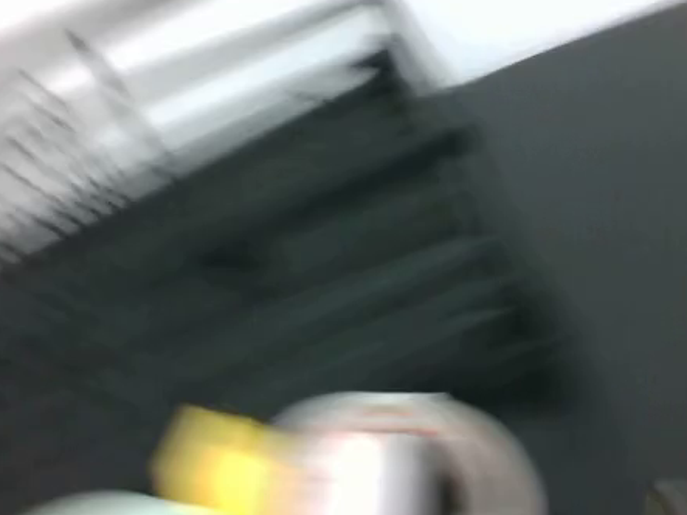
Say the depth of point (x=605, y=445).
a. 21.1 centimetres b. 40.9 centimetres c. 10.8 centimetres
b.
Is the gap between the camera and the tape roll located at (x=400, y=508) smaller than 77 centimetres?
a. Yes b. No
a.
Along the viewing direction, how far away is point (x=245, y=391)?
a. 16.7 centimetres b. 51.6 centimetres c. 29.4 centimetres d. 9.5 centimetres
b.
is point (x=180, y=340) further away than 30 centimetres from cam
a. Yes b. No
a.
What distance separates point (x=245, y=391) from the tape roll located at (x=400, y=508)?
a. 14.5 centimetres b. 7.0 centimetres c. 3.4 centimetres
a.
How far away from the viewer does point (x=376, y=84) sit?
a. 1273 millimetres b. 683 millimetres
b.
